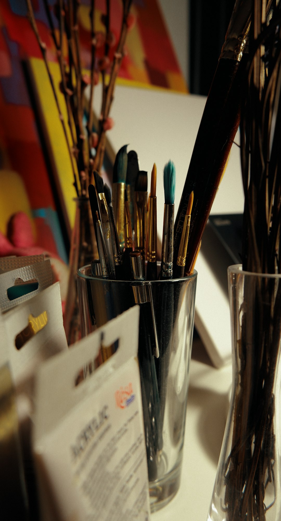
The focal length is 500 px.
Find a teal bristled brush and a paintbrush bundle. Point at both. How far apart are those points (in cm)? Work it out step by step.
Teal bristled brush: at (168, 221), depth ≈ 32.2 cm
Paintbrush bundle: at (141, 285), depth ≈ 30.9 cm
Gap in the image plane ≈ 4.4 cm
Depth gap = 32.2 - 30.9 = 1.3 cm
Distance = sqrt(gap in the image plane^2 + depth gap^2) = sqrt(4.4^2 + 1.3^2) = 4.6 cm
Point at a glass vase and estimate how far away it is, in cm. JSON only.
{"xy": [76, 261], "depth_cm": 48.0}
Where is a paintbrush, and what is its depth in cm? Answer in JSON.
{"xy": [166, 292], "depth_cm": 31.9}
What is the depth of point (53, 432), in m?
0.224
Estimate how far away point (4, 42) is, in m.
0.555
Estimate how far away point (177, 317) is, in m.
0.328
